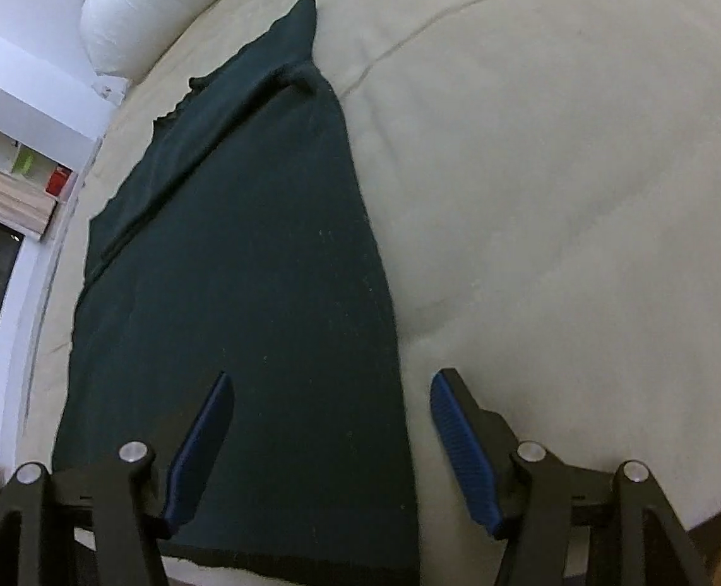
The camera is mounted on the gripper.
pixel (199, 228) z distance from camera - 0.29m
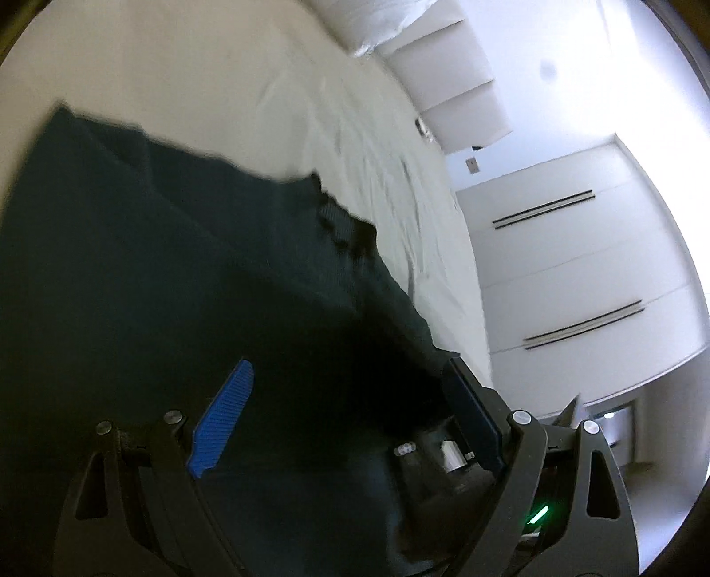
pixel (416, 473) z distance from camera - 0.14m
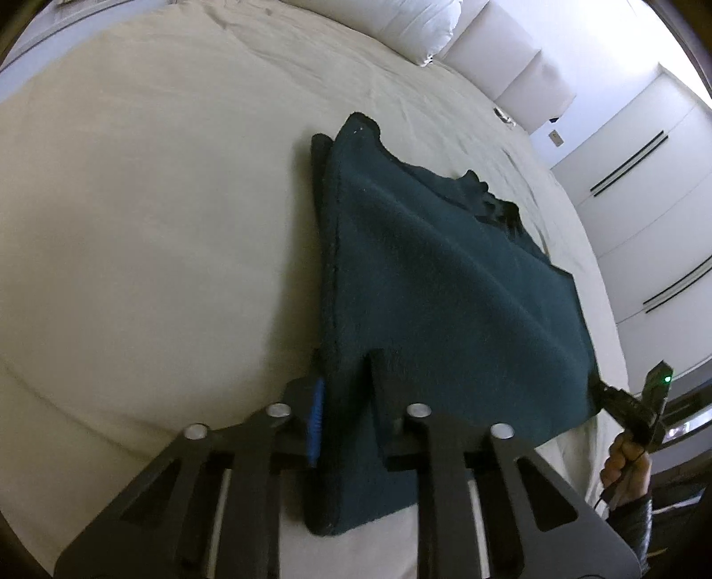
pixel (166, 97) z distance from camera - 0.14m
